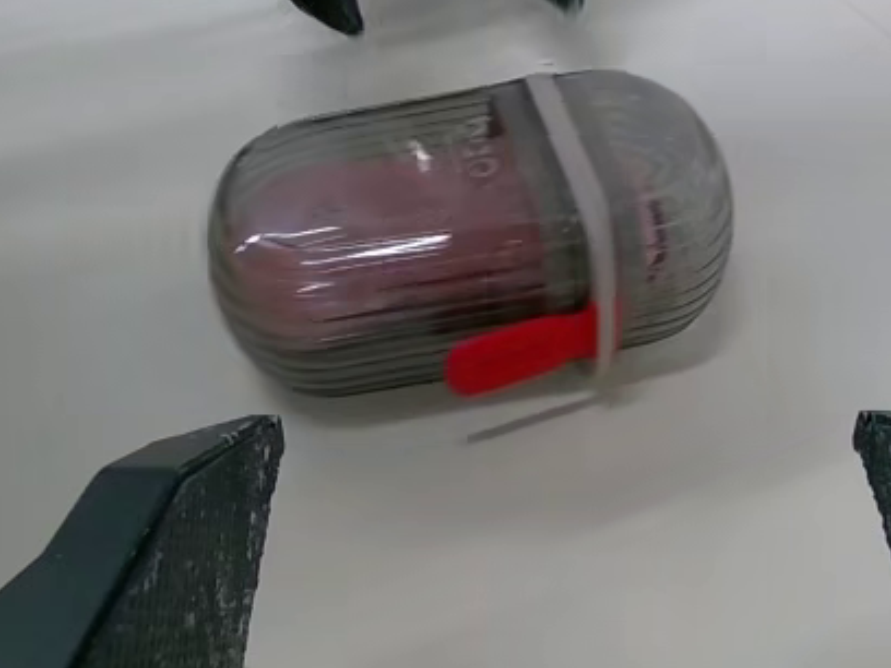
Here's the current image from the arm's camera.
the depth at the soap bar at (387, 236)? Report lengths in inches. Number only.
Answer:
6.8
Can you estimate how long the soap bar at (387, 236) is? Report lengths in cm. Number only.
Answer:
11.1
